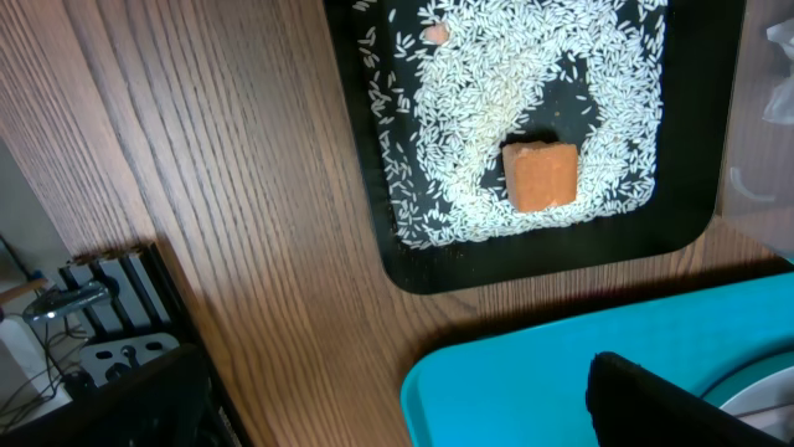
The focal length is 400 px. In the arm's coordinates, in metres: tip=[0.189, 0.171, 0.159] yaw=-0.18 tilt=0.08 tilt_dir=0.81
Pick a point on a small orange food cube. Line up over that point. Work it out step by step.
Small orange food cube: pixel (541, 165)
Where the gripper would land: (386, 177)
Gap right in the picture ≈ 0.086 m
Gap up in the picture ≈ 0.015 m
Picture right, in the arm's axes = (cos(yaw), sin(yaw)) = (cos(-0.18), sin(-0.18)) = (0.984, -0.179)
Picture up, in the arm's axes = (-sin(yaw), cos(yaw)) = (0.179, 0.984)
Move = gap right · picture right + gap up · picture up = 0.086 · (0.984, -0.179) + 0.015 · (0.179, 0.984) = (0.087, -0.001) m
Target = tip + move = (0.189, 0.171) + (0.087, -0.001) = (0.276, 0.170) m
Length of the move = √(0.087² + (-0.001)²) = 0.087 m
Lined up to begin with (within 0.02 m)? 0.087 ≥ 0.02, so no
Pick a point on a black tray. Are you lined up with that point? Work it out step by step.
Black tray: pixel (649, 231)
Where the gripper would land: (386, 177)
Gap right in the picture ≈ 0.173 m
Gap up in the picture ≈ -0.035 m
Picture right, in the arm's axes = (cos(yaw), sin(yaw)) = (cos(-0.18), sin(-0.18)) = (0.984, -0.179)
Picture up, in the arm's axes = (-sin(yaw), cos(yaw)) = (0.179, 0.984)
Move = gap right · picture right + gap up · picture up = 0.173 · (0.984, -0.179) + (-0.035) · (0.179, 0.984) = (0.164, -0.065) m
Target = tip + move = (0.189, 0.171) + (0.164, -0.065) = (0.353, 0.106) m
Length of the move = √(0.164² + (-0.065)²) = 0.176 m
Lined up (within 0.02 m)? 0.176 ≥ 0.02, so no
